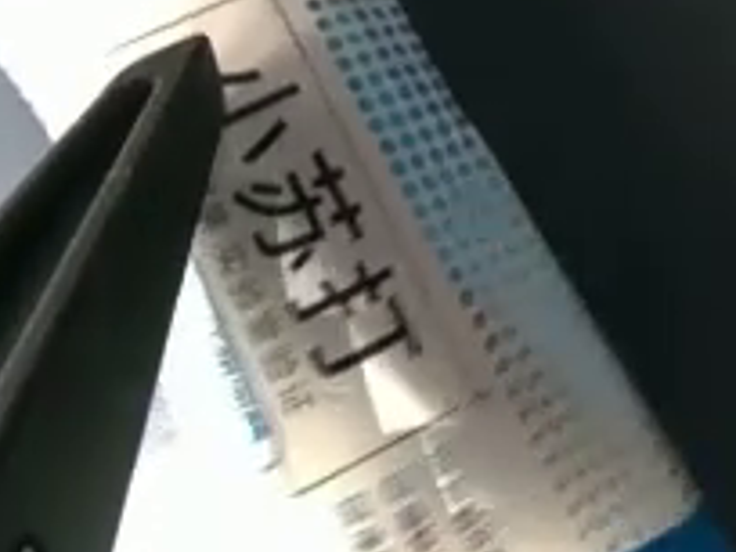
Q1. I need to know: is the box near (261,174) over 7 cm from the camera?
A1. yes

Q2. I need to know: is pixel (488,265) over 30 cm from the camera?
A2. no

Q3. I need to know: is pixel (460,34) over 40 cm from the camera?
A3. no

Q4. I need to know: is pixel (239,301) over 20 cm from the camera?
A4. no

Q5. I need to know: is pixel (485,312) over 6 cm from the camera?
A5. yes

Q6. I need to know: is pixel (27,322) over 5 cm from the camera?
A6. yes

